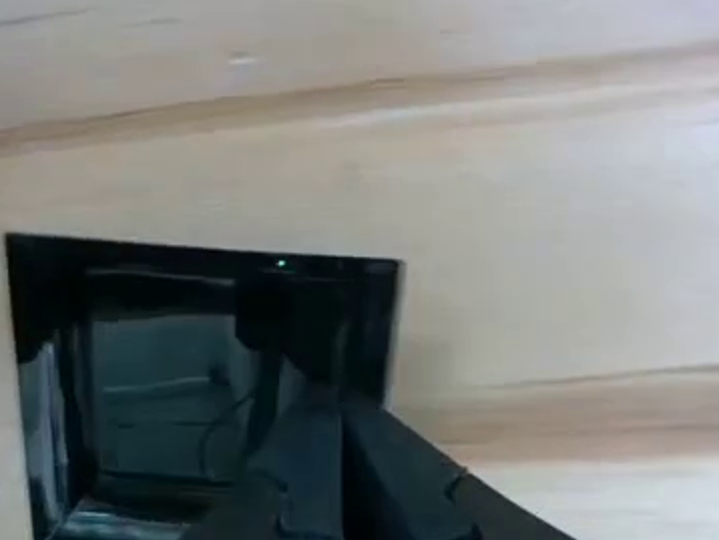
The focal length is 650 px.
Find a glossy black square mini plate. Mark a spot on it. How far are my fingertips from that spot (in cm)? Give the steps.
Where the fingertips would meet: pixel (344, 416), depth ≈ 11.0 cm
Glossy black square mini plate: pixel (179, 338), depth ≈ 12.2 cm
Ahead = object depth − fingertip depth = 12.2 − 11.0 = 1.2 cm
Right of the fingertips ≈ -3.0 cm
Down from the fingertips ≈ -1.2 cm
Distance = √(ahead² + right² + down²) = √(1.2² + (-3.0)² + (-1.2)²) = 3.4 cm
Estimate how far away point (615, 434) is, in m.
0.123
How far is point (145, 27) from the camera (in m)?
0.105
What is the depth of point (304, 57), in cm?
10.5
